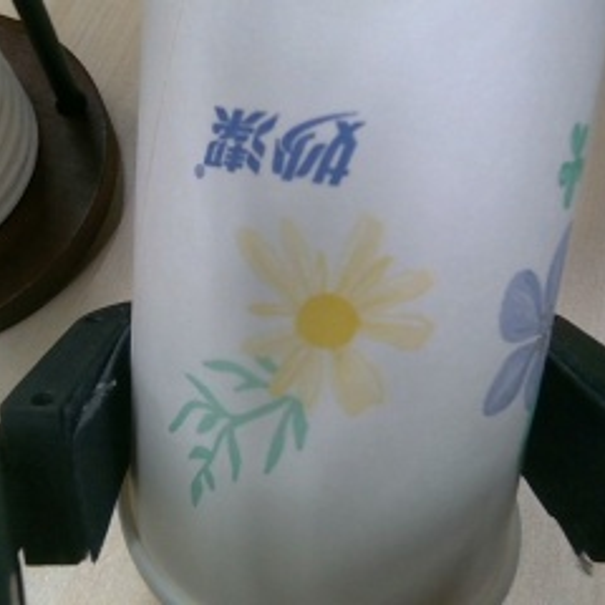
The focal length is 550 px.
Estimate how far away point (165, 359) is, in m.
0.06
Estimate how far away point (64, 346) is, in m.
0.08
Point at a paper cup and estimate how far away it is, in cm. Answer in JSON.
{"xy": [364, 132], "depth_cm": 4.9}
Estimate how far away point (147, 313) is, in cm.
6.5
